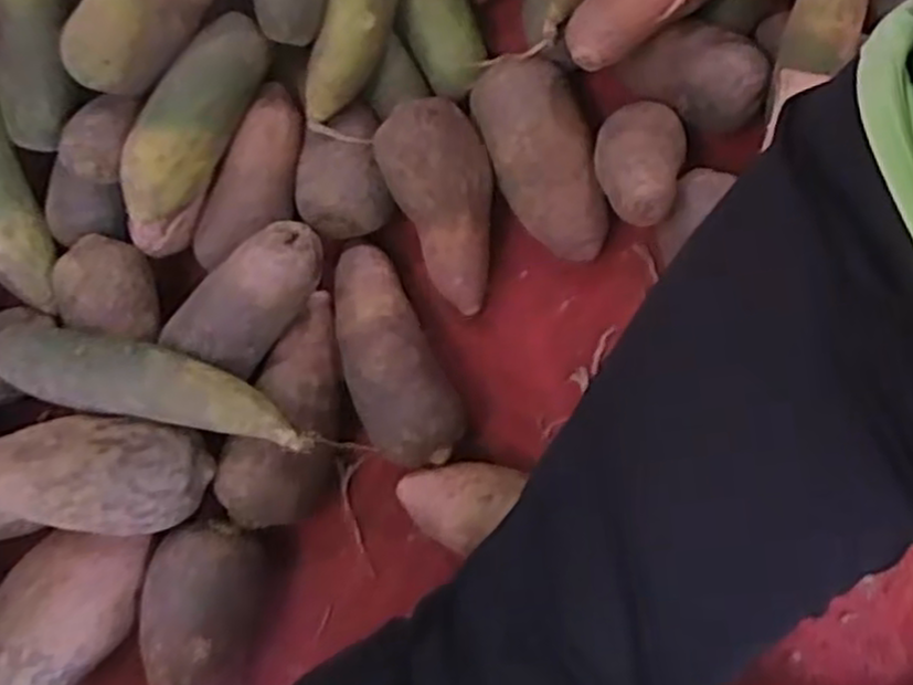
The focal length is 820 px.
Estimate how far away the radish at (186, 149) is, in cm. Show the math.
Edge pixels: (242, 14), (135, 246)
Physical size ≈ 19.1 cm
Size in the image = √((242 − 135)² + (246 − 14)²) = 255 px
Distance from the camera = focal length × physical size / size in the image = 820 × 19.1 / 255 = 61.4 cm
